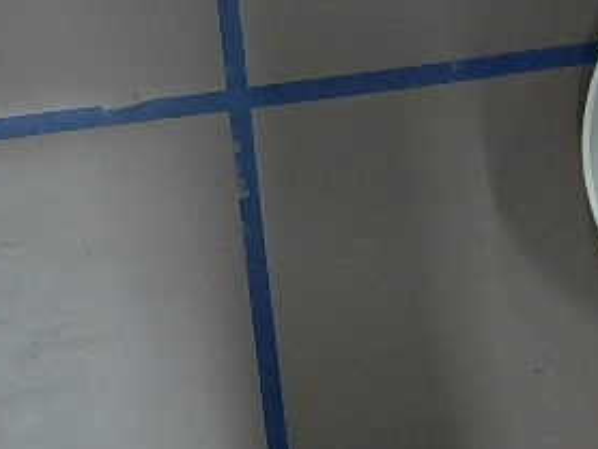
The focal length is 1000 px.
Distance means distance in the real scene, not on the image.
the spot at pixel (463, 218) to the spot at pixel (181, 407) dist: 160 mm.
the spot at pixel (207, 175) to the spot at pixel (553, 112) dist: 162 mm.
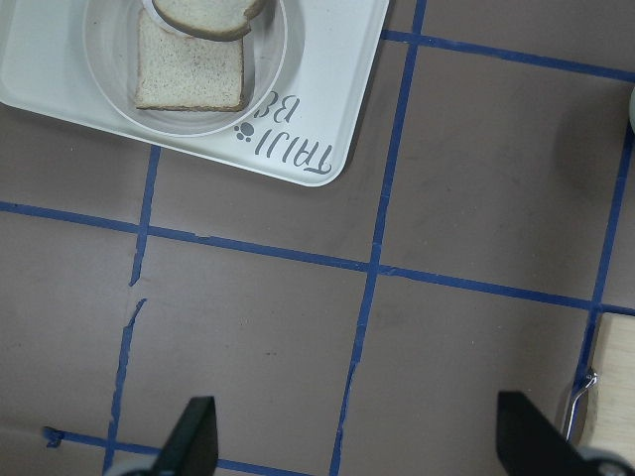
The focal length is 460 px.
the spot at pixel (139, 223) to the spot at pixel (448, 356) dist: 353 mm.
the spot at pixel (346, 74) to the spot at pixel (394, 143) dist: 85 mm.
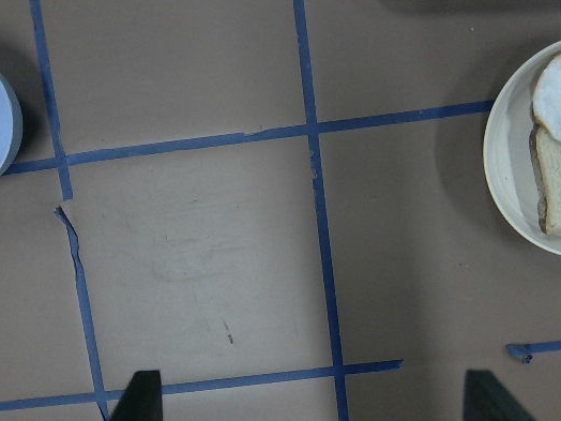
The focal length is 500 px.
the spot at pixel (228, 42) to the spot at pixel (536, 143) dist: 291 mm.
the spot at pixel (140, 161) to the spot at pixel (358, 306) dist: 250 mm.
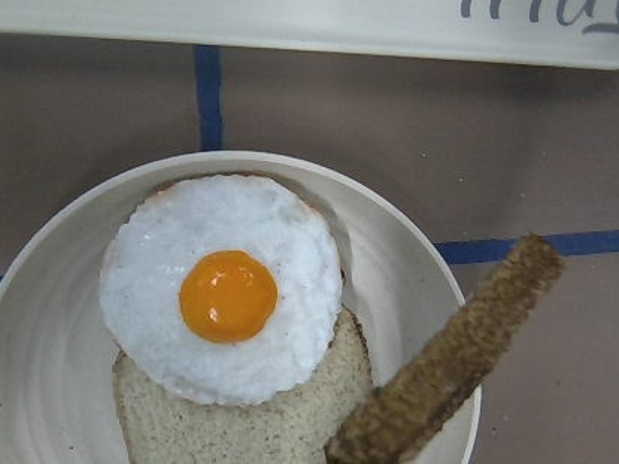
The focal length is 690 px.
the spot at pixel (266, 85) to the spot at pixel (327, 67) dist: 26 mm.
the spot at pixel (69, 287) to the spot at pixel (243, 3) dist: 129 mm.
